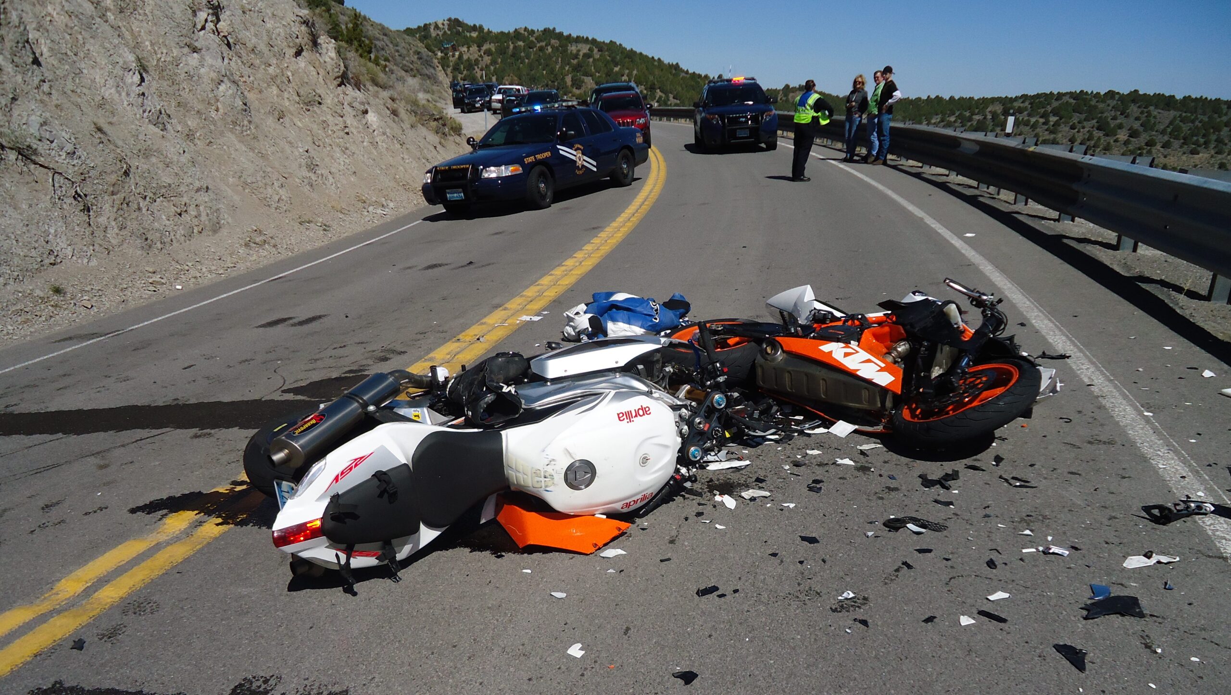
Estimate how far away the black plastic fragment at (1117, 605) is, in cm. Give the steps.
Opposite edges: (1082, 607), (1140, 606)
Real size ≈ 22.2 cm
Size in pixels = √((1140 − 1082)² + (607 − 606)²) = 58 px
Focal length ≈ 820 px
Depth = focal length × real size ÷ size in pixels = 820 × 22.2 ÷ 58 = 313.9 cm
